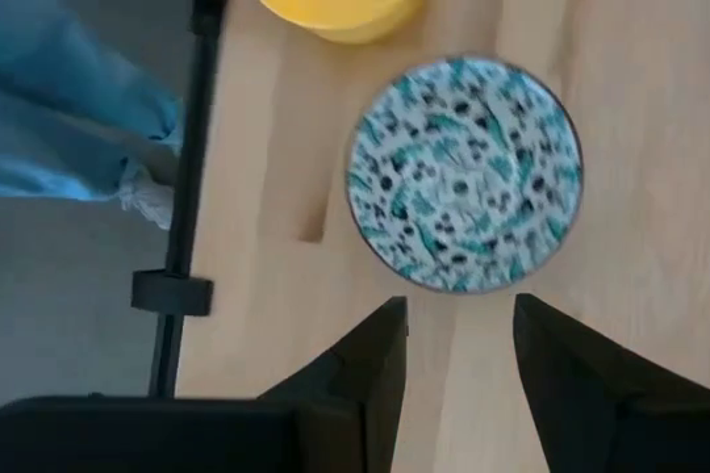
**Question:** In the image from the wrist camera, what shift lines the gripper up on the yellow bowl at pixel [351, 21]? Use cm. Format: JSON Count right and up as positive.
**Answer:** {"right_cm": -4.7, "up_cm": 8.6}

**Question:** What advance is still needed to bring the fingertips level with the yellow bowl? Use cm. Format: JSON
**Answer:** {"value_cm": 16.5}

